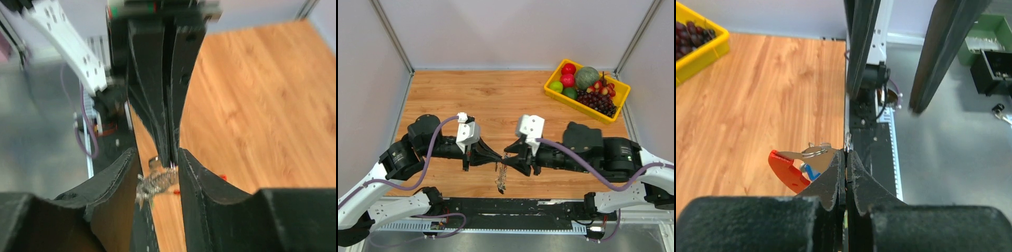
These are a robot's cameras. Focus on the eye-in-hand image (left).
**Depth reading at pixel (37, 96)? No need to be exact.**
64 cm

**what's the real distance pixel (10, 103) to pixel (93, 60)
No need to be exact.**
35 cm

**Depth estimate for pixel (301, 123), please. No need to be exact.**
65 cm

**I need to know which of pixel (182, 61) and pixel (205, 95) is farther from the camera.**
pixel (205, 95)

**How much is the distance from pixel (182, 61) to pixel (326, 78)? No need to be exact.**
76 cm

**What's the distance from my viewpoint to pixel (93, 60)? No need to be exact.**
47 cm

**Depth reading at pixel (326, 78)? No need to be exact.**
73 cm

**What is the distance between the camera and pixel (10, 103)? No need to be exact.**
63 cm

